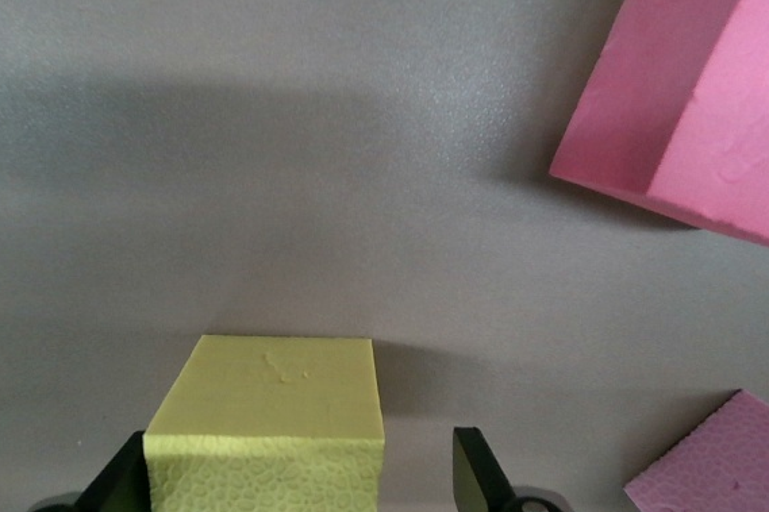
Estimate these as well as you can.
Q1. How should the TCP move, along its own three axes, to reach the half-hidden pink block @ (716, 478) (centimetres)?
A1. right by 14.1; down by 2.2; forward by 1.3

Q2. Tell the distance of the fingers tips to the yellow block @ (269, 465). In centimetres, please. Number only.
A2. 4.2

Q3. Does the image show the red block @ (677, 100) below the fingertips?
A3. no

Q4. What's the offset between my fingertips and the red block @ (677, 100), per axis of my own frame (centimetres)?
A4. right by 8.7; up by 9.9; back by 3.5

